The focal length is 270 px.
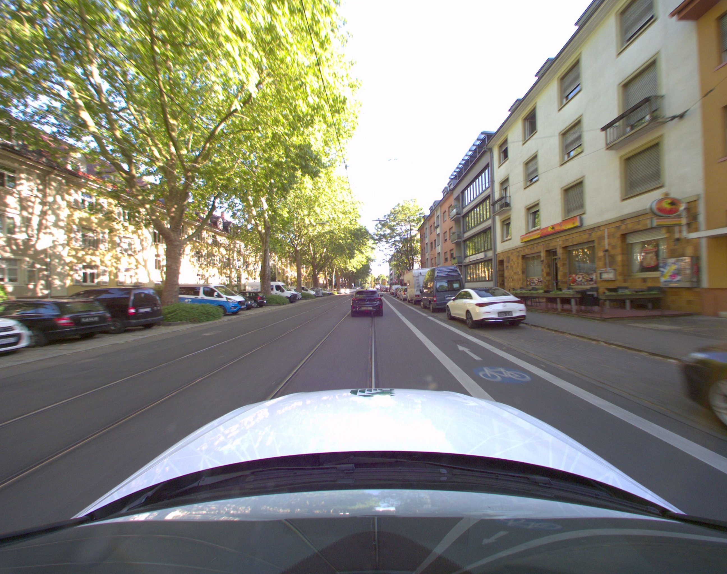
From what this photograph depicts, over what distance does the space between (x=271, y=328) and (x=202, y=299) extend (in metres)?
8.88

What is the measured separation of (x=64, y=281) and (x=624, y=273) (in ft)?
112

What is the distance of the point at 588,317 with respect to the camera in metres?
9.68

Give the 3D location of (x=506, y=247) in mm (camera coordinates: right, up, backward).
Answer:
(10998, 3038, -21759)

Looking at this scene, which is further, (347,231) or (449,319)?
(347,231)

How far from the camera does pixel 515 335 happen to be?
8018 millimetres

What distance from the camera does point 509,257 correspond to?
21.3 m

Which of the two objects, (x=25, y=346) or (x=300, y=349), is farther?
(x=25, y=346)

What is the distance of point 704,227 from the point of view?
8773 mm

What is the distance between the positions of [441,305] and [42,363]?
50.1 feet

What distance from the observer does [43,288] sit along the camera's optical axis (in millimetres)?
18563

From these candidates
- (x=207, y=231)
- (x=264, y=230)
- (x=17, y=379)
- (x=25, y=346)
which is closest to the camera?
(x=17, y=379)

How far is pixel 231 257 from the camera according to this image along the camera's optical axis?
144ft

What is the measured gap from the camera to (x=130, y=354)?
23.5 ft

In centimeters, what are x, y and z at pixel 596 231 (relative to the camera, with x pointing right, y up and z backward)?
(1084, 252, -1294)

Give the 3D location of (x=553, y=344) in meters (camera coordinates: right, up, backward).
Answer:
(4.55, -1.42, -6.70)

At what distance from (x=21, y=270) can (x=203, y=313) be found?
14134 millimetres

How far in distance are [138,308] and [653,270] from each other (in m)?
20.3

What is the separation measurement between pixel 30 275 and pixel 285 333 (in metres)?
20.9

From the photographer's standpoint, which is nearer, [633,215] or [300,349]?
[300,349]

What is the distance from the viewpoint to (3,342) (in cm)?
692

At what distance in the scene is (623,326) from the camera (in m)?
7.80

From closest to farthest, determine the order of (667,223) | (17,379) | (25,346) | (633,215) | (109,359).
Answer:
(17,379) < (109,359) < (25,346) < (667,223) < (633,215)
